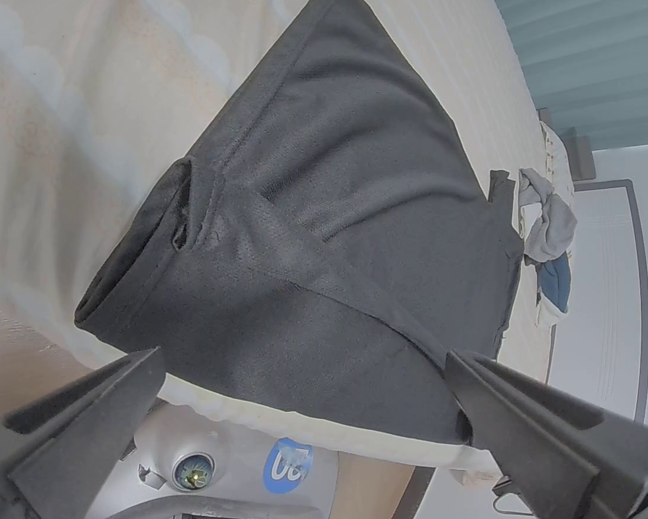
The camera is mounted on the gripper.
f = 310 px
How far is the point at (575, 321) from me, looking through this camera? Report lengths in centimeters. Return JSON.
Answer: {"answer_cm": 123.0}
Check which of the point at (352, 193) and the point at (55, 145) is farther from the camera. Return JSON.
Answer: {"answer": "point at (352, 193)"}
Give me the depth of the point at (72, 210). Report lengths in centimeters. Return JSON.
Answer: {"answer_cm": 9.7}
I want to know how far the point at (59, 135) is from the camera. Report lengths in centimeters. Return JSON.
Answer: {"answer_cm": 8.8}
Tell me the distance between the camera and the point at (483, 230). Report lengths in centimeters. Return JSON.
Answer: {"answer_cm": 40.2}
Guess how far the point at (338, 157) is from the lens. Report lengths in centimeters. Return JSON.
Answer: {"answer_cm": 19.2}
